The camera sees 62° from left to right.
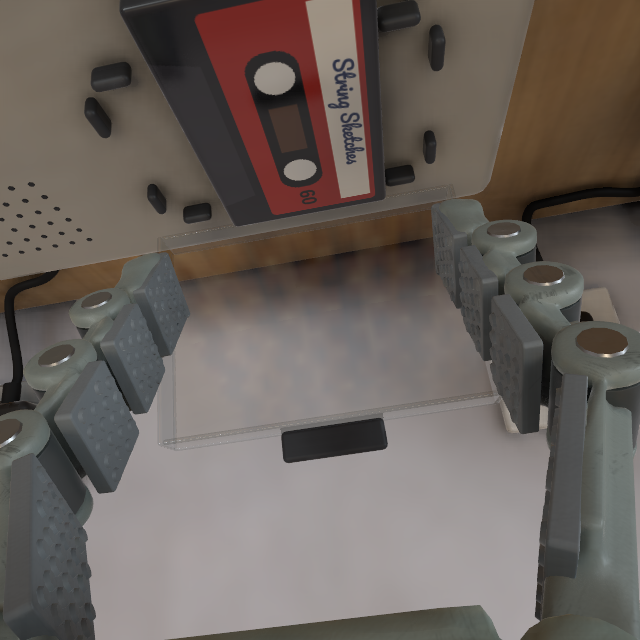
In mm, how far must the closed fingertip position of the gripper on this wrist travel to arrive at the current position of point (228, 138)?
60

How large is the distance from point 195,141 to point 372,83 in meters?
0.06

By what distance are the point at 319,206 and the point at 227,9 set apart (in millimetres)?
90

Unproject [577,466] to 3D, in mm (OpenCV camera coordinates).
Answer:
(33, 19, 69)

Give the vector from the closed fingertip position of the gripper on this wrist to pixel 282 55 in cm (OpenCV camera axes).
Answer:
(-0.6, -6.3, -0.3)

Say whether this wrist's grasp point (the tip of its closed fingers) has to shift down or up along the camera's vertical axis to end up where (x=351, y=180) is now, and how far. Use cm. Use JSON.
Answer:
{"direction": "up", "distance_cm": 4.3}

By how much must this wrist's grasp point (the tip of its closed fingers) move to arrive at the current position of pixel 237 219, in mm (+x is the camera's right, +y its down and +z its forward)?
(-29, -31, 66)

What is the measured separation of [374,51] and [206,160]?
0.07m

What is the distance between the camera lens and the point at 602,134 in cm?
29.6

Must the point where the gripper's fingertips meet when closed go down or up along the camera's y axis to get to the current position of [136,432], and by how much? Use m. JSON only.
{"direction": "down", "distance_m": 0.036}

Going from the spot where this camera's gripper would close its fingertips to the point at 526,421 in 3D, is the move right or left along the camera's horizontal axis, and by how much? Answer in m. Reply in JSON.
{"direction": "right", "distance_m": 0.044}

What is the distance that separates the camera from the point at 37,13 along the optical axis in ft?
0.46

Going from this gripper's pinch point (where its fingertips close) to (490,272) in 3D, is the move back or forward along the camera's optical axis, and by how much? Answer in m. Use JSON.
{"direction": "back", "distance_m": 0.035}

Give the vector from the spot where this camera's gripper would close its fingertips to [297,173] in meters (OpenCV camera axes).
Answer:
(-0.004, -0.043, 0.044)

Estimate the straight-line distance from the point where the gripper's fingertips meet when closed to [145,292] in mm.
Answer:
43

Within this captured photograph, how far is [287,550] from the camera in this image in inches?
12.57

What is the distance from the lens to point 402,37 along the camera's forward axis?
0.521 ft

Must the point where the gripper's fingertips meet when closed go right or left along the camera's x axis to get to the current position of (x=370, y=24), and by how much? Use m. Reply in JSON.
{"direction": "right", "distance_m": 0.018}

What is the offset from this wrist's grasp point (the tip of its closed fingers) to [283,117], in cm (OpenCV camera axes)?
(-0.7, -5.4, 1.8)

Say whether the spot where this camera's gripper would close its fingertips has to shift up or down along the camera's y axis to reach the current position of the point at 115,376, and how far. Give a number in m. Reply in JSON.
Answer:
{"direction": "down", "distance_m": 0.023}
